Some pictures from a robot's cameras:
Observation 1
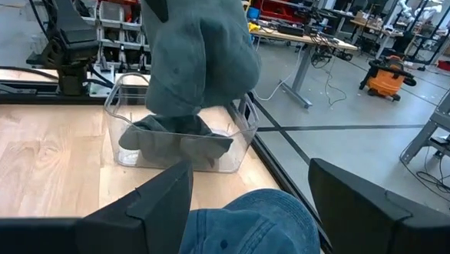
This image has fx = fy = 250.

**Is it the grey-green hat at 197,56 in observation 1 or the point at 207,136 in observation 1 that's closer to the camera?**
grey-green hat at 197,56 in observation 1

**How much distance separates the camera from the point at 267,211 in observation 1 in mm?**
352

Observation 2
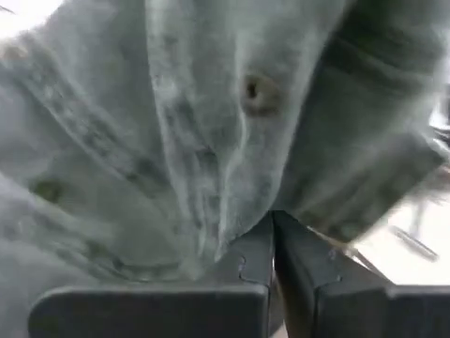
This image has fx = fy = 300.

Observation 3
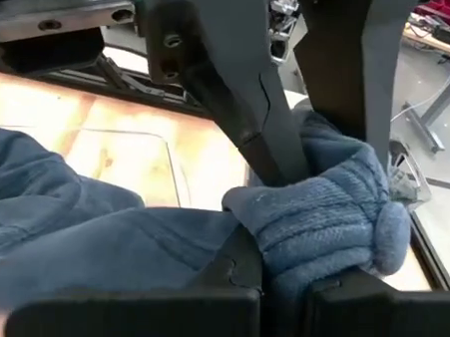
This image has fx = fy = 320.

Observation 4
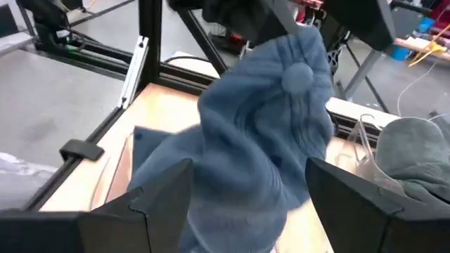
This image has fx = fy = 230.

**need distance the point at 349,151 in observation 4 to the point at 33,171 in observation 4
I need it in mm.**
735

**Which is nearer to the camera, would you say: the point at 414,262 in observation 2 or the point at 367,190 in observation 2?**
point at 367,190 in observation 2

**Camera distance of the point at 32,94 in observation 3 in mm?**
515

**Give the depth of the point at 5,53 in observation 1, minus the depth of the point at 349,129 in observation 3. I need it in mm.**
2235

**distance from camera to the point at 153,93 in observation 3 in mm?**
568

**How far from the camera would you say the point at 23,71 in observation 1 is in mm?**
619

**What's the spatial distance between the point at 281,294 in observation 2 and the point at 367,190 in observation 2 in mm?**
59

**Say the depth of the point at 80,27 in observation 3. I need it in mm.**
97

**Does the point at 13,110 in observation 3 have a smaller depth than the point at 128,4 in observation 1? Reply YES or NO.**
YES

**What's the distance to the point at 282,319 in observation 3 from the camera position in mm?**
65

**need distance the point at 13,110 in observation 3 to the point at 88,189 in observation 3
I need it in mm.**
282

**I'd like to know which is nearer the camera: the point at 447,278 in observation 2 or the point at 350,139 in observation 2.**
point at 350,139 in observation 2

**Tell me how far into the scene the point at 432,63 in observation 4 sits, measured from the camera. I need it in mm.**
3736

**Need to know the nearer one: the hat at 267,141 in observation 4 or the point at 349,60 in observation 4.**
hat at 267,141 in observation 4

